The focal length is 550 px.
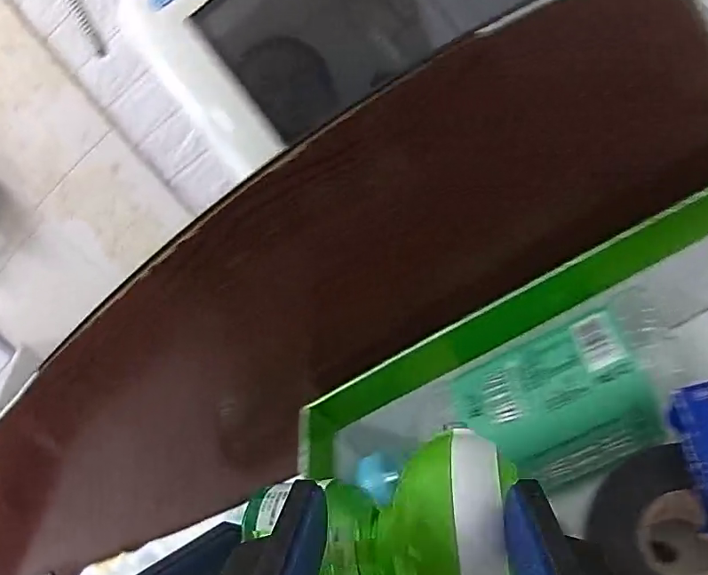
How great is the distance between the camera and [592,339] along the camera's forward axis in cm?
19.4

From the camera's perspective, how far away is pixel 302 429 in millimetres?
249

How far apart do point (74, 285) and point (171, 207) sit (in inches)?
9.04

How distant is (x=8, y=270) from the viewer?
31.43 inches

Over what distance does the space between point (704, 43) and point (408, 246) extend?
156mm

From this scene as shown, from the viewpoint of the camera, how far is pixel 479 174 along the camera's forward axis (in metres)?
0.211

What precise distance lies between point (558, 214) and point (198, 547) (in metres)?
0.188

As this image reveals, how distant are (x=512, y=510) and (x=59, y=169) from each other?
818 mm

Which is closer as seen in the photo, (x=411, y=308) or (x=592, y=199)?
(x=592, y=199)

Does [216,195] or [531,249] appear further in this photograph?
[216,195]

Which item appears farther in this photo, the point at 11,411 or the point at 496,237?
the point at 11,411

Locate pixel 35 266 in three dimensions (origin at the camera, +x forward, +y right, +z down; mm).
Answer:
(803, -532, -49)

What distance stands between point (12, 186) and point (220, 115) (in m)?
0.681

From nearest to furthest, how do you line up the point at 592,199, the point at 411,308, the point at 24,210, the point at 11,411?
the point at 592,199, the point at 411,308, the point at 11,411, the point at 24,210

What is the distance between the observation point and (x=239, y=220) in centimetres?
22.0

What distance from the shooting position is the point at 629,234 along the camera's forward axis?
20.6 centimetres

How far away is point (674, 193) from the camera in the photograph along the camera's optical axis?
0.214m

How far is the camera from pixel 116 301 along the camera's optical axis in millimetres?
237

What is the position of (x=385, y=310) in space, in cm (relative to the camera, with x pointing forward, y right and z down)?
(24.5, 1.4, 1.0)

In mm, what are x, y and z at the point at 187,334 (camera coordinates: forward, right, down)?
(248, -78, 21)

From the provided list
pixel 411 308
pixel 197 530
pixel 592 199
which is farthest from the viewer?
pixel 197 530

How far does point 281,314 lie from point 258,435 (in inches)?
3.19

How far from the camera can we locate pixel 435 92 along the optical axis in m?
0.194
